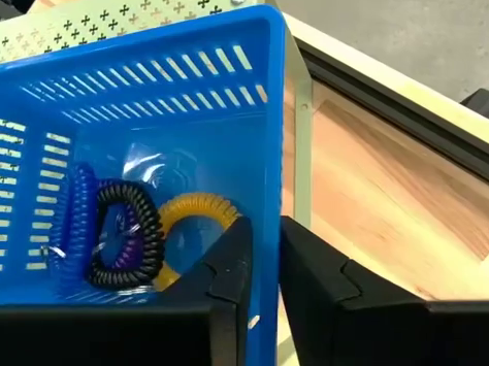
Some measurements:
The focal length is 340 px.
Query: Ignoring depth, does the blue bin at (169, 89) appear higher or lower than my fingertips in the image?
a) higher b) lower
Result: a
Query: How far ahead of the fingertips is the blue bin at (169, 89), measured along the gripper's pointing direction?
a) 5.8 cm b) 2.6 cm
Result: a
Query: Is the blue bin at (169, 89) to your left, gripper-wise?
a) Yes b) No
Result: a
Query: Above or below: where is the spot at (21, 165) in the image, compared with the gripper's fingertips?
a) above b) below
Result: a
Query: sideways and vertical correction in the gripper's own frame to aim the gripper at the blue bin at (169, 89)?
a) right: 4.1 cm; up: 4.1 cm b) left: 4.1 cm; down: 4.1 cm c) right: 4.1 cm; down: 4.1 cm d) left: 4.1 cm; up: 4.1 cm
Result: d
